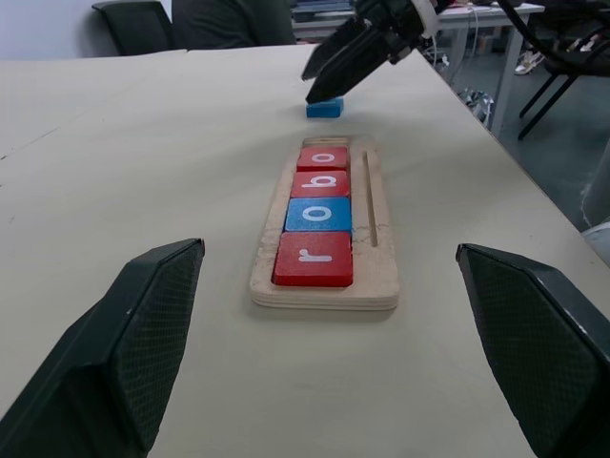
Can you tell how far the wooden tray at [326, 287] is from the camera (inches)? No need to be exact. 5
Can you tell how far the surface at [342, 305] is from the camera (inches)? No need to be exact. 5
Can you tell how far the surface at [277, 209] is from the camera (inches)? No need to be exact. 7
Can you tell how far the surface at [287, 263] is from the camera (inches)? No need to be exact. 6
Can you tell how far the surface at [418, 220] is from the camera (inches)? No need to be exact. 7
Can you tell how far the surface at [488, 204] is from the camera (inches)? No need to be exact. 8
